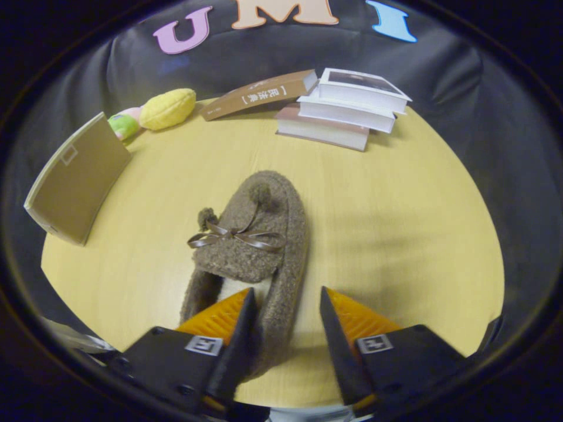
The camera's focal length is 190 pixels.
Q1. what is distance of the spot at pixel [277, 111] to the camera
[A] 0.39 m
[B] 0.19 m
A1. A

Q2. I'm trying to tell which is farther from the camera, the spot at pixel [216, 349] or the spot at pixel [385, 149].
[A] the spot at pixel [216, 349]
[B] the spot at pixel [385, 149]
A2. B

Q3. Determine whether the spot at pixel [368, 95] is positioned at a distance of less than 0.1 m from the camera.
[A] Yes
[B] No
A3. B

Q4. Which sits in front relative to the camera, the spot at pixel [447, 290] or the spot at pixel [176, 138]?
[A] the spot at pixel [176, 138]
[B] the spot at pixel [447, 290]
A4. B

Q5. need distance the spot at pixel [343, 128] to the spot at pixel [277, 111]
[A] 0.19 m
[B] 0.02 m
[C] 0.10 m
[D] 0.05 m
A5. A

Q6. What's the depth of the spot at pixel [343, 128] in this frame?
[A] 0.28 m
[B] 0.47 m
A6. A

